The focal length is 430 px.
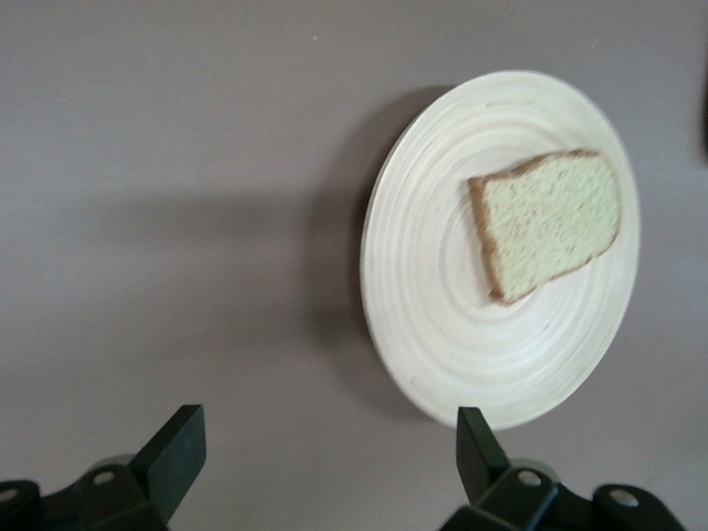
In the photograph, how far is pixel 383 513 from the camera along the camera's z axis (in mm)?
394

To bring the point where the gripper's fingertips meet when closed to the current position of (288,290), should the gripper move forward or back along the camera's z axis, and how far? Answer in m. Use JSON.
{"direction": "forward", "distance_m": 0.164}

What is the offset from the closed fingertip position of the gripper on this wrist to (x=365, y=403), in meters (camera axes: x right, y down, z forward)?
(0.017, 0.053, 0.208)

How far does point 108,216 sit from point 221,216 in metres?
0.069

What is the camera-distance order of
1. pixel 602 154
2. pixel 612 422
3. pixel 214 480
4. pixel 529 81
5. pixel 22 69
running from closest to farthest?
pixel 22 69, pixel 214 480, pixel 529 81, pixel 602 154, pixel 612 422

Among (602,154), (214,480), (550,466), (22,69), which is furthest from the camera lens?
(550,466)

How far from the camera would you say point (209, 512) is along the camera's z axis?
0.323 metres

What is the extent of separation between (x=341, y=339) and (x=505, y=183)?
19.0cm

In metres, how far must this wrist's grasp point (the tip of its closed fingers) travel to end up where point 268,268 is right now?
0.176

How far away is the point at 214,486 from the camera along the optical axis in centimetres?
32.2

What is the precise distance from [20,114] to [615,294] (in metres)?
0.511

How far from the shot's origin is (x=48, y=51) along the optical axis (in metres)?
0.247

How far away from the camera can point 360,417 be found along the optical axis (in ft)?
1.215

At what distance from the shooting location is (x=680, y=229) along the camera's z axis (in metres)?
0.531

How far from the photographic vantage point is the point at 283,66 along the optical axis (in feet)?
0.997

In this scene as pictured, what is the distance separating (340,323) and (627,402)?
41.4cm

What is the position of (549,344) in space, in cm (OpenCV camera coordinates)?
(19.1, 7.4, 42.5)

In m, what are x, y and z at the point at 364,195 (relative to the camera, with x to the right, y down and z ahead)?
(0.006, -0.061, 0.347)

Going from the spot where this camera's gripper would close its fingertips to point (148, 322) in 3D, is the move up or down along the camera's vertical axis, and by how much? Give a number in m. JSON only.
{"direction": "up", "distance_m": 0.027}

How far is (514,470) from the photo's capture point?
109mm

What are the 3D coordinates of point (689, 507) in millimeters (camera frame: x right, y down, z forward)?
(487, 347, 626)

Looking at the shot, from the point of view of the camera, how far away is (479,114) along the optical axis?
0.346 metres

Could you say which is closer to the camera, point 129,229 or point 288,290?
point 129,229

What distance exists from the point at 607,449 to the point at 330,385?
0.396 meters

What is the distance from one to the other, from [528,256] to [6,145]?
0.388m

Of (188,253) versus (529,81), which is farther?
(529,81)

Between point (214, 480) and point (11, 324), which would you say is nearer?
point (11, 324)
